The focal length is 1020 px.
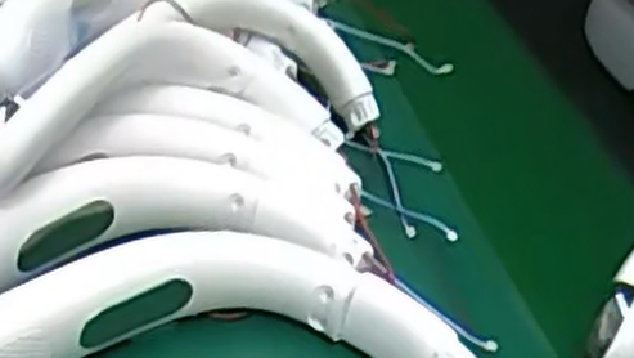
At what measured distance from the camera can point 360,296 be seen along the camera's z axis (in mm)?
479

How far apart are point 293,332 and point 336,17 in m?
0.248

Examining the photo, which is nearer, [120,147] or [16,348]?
[16,348]

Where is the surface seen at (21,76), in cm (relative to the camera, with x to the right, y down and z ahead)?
(-14.8, -5.1, 50.4)

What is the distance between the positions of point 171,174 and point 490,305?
183mm

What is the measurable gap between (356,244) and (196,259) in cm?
8.5

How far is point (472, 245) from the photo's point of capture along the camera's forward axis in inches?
22.49

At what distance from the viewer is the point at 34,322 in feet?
1.383

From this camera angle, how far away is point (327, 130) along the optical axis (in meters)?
0.596

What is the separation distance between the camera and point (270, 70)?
23.72 inches

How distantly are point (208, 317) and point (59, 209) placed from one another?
0.297 ft

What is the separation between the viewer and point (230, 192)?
533 millimetres

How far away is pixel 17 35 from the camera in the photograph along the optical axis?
50.2cm

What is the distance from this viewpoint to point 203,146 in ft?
1.806

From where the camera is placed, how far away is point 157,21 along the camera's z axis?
0.550m

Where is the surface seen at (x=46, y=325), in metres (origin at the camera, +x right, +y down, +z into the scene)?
(-0.115, 0.062, 0.427)

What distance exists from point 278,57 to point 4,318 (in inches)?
11.23

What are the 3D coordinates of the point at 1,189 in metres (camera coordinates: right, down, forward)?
(-0.144, 0.005, 0.459)
